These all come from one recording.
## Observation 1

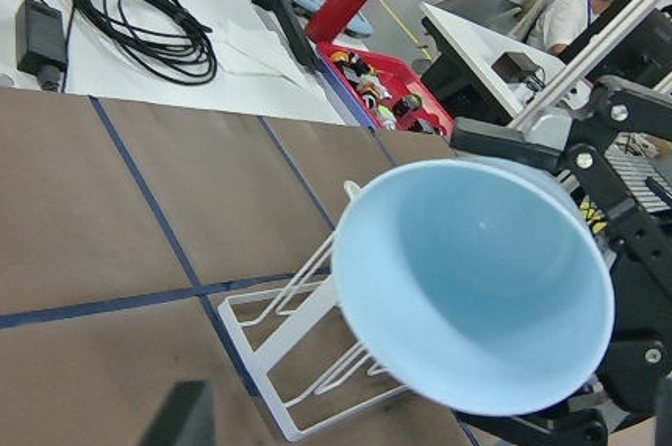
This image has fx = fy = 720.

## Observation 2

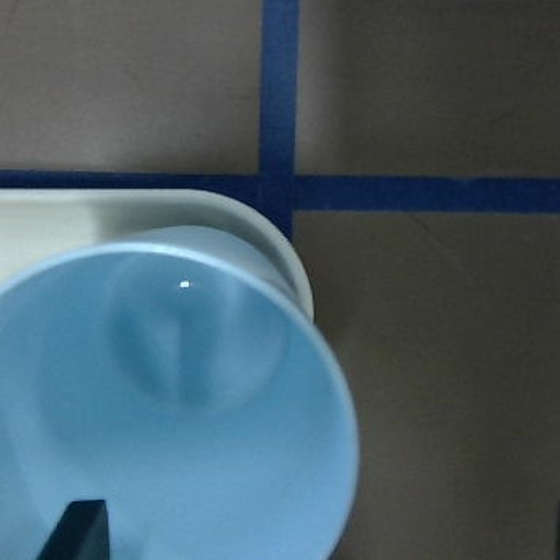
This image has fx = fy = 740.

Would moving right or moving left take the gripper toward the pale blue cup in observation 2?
left
